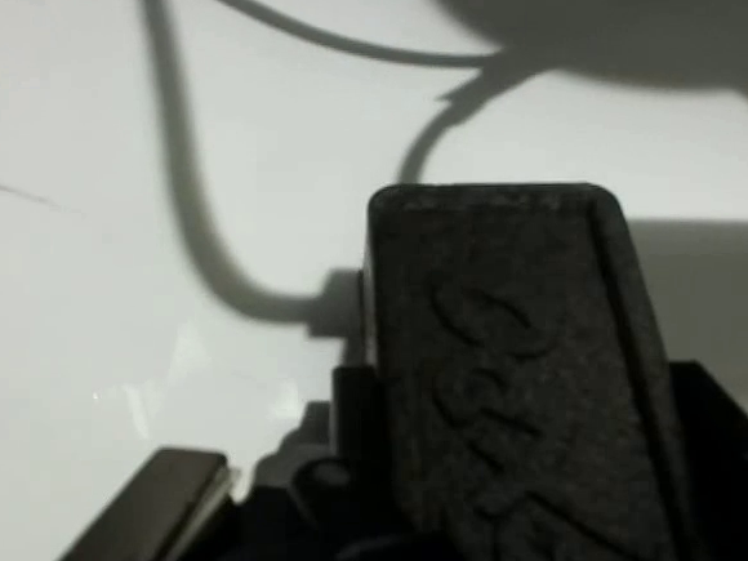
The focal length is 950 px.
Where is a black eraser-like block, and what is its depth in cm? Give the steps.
Pixel: (511, 330)
Opposite edges: (387, 432), (667, 379)
Size in pixels = √((667 - 387)² + (432 - 379)²) = 285 px
Real size ≈ 4.5 cm
Distance from the camera = focal length × real size / size in pixels = 950 × 4.5 / 285 = 15.0 cm
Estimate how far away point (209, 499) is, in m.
0.114
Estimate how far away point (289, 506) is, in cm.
12.3
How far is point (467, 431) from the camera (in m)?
0.142
